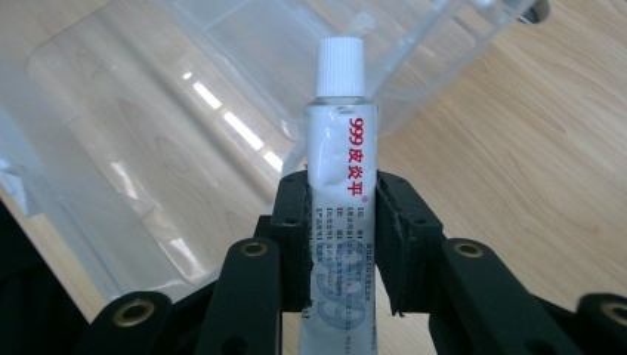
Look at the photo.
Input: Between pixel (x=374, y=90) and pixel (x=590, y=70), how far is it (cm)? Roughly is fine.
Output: 22 centimeters
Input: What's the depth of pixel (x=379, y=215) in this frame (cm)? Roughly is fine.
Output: I'd say 9 centimeters.
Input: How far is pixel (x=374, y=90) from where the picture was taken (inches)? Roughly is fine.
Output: I'd say 12 inches.
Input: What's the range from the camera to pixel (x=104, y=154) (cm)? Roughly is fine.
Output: That's 29 centimeters.
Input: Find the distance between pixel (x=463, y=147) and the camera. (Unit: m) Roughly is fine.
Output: About 0.30 meters.
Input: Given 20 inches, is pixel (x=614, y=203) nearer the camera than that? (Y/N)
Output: Y.
